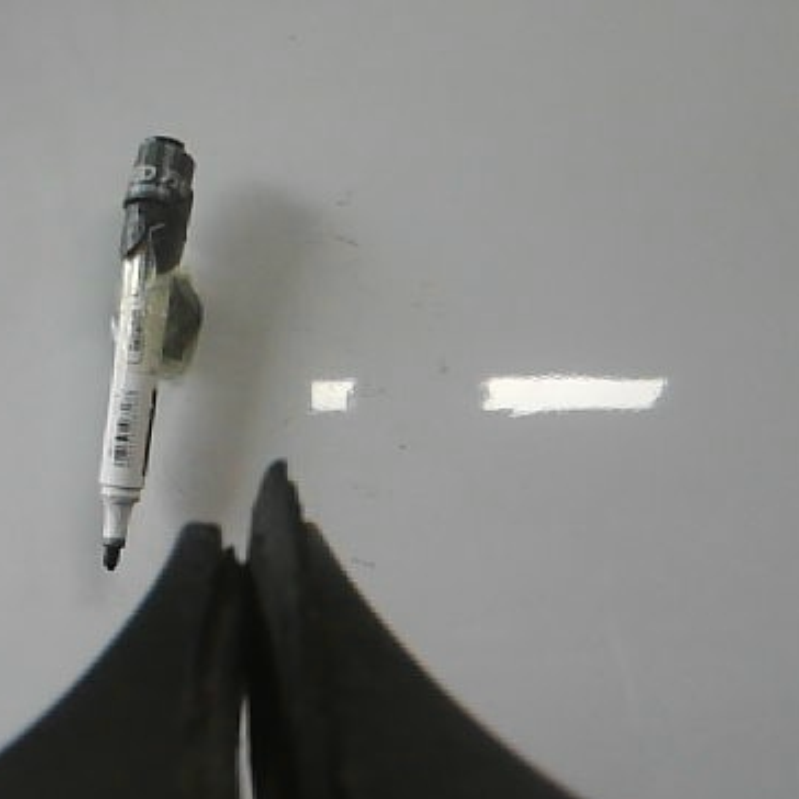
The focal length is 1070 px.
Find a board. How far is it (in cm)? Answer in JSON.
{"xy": [648, 139], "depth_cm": 37.6}
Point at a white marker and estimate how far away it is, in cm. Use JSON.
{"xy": [137, 380], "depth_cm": 34.1}
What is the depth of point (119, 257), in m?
0.368
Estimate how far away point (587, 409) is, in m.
0.366
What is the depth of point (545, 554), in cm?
36.1
